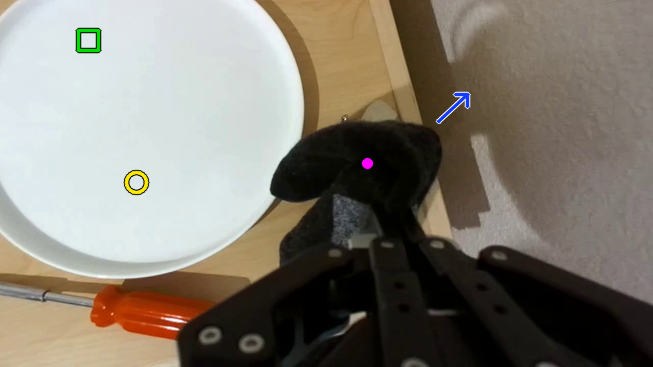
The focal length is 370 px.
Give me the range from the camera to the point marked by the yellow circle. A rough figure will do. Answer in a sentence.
I'd say 296 millimetres.
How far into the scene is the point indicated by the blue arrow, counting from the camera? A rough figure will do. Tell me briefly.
Roughly 434 millimetres.
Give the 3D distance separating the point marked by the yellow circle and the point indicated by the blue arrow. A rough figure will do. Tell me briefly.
Straight line: 358 millimetres.
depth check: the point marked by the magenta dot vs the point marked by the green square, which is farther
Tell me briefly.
Probably the point marked by the green square.
